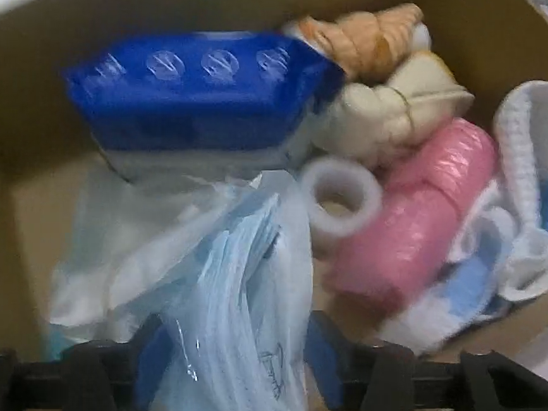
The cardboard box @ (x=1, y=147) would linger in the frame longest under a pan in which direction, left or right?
left
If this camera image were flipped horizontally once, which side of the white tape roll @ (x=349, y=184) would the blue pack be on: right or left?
right
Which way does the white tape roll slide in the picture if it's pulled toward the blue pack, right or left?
left
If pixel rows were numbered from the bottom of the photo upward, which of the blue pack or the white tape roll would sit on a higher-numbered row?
the blue pack
